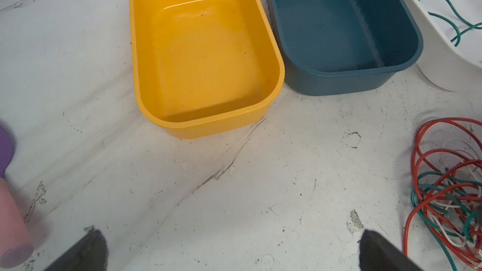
Suppose the planner mirrors the frame horizontally. Which side, right or left, holds the pink handle? Answer: right
When packing items in order from the camera's right side to its left side, would the gripper be packed after the pink handle? Answer: no
